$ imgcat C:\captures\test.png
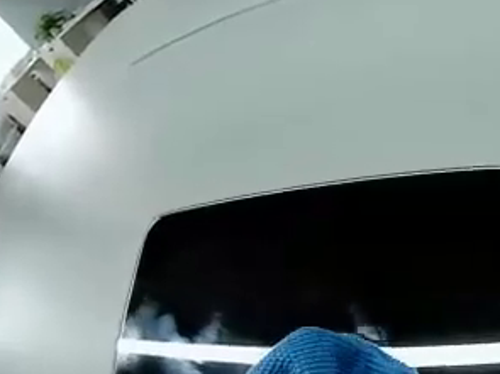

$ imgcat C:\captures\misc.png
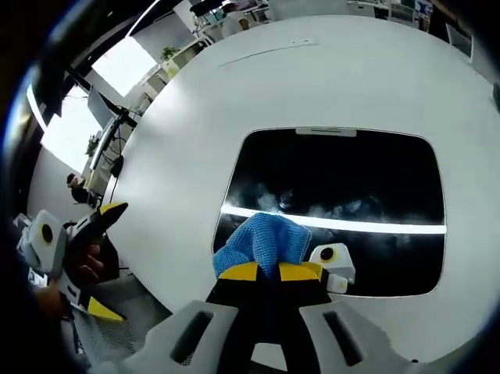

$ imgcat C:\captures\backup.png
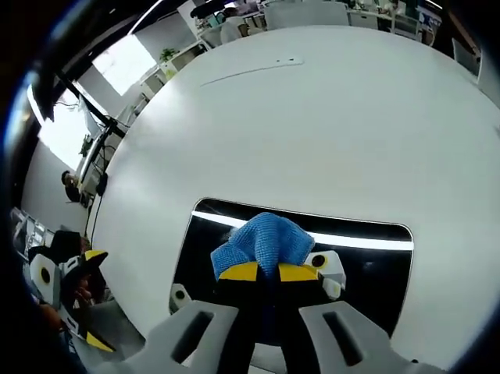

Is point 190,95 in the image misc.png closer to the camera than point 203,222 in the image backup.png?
no
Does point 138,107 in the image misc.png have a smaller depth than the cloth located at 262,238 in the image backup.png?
no
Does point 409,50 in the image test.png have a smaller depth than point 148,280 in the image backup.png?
no
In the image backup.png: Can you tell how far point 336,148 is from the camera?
163 millimeters
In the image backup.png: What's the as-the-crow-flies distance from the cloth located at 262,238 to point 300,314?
59 millimeters
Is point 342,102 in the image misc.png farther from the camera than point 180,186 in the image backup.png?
no
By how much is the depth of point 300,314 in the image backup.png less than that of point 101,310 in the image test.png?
173 millimeters
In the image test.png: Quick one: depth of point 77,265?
273 millimeters
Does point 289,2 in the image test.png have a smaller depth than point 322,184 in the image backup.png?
no
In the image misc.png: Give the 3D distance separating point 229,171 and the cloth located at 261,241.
113 millimeters
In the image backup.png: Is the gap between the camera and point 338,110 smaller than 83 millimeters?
no
